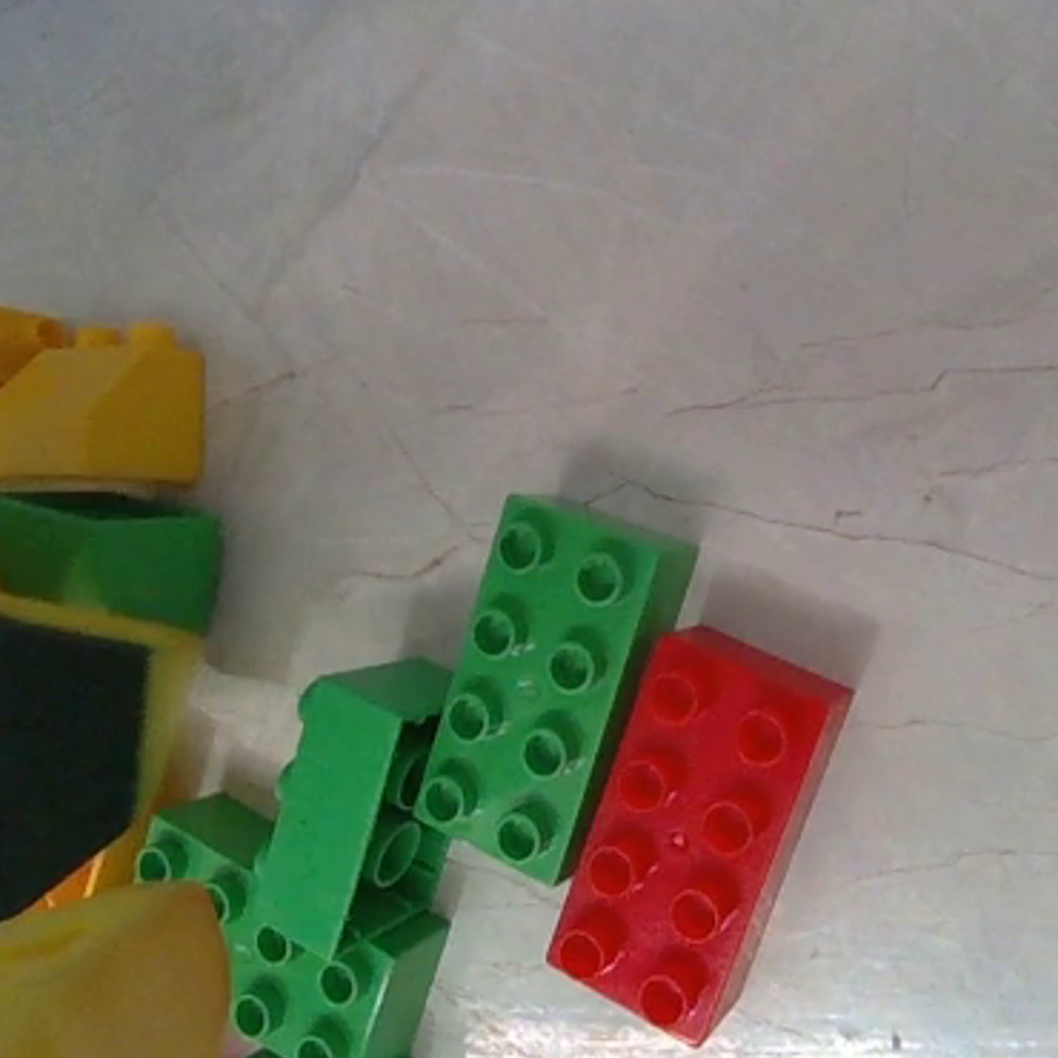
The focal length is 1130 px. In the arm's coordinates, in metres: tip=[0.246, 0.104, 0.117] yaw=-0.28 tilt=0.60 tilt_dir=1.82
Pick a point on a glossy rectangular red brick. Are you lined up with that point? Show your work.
Glossy rectangular red brick: at (730, 733)
Spot straight below the gripper: (918, 745)
Gap right in the image ≈ -0.028 m
Gap up in the image ≈ 0.003 m
Image right, in the arm's axes = (cos(yaw), sin(yaw)) = (cos(-0.28), sin(-0.28)) = (0.961, -0.276)
Image up, in the arm's axes = (-sin(yaw), cos(yaw)) = (0.276, 0.961)
Move = gap right * image right + gap up * image up = -0.028 * (0.961, -0.276) + 0.003 * (0.276, 0.961) = (-0.026, 0.011) m
Goal = tip + move = (0.246, 0.104) + (-0.026, 0.011) = (0.220, 0.115) m
Distance to move = sqrt((-0.026)^2 + 0.011^2) = 0.028 m
Lined up (within 0.02 m)? 0.028 >= 0.02, so no
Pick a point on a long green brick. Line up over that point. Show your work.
Long green brick: at (579, 584)
Spot straight below the gripper: (918, 745)
Gap right in the image ≈ -0.054 m
Gap up in the image ≈ 0.028 m
Image right, in the arm's axes = (cos(yaw), sin(yaw)) = (cos(-0.28), sin(-0.28)) = (0.961, -0.276)
Image up, in the arm's axes = (-sin(yaw), cos(yaw)) = (0.276, 0.961)
Move = gap right * image right + gap up * image up = -0.054 * (0.961, -0.276) + 0.028 * (0.276, 0.961) = (-0.044, 0.042) m
Goal = tip + move = (0.246, 0.104) + (-0.044, 0.042) = (0.202, 0.146) m
Distance to move = sqrt((-0.044)^2 + 0.042^2) = 0.061 m
Lined up before moving (within 0.02 m)? 0.061 >= 0.02, so no
